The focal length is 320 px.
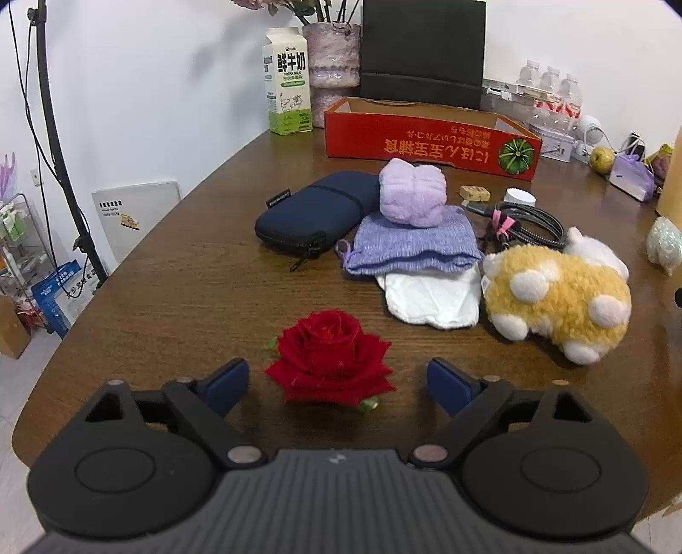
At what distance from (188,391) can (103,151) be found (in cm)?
112.0

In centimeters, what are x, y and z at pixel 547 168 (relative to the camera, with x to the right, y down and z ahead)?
(40.0, -22.1, 48.4)

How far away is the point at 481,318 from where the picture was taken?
190 mm

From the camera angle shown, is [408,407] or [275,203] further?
[275,203]

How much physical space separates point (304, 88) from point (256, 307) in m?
0.53

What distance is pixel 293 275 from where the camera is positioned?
8.99 inches

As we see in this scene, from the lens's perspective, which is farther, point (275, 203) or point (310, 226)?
point (275, 203)

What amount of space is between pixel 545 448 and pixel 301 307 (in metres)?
0.17

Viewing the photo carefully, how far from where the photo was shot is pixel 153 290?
8.55 inches

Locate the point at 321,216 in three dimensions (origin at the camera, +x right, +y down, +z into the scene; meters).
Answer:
(-0.014, -0.052, 0.243)

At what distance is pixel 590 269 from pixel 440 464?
157mm

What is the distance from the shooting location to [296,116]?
57.3 cm

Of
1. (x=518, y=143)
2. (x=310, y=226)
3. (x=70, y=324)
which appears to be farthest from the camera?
(x=70, y=324)

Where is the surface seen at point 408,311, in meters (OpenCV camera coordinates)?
(0.042, 0.016, 0.188)

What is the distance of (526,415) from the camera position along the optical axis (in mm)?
81

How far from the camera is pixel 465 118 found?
0.55 m

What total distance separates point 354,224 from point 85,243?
0.67 metres

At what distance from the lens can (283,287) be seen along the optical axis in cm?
21.8

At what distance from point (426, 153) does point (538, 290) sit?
329 millimetres

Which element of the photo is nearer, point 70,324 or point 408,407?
point 408,407

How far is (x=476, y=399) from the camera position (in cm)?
8.4

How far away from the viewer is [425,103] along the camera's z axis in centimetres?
55.7

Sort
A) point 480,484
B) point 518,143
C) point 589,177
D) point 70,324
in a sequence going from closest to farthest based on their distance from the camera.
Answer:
1. point 480,484
2. point 518,143
3. point 589,177
4. point 70,324
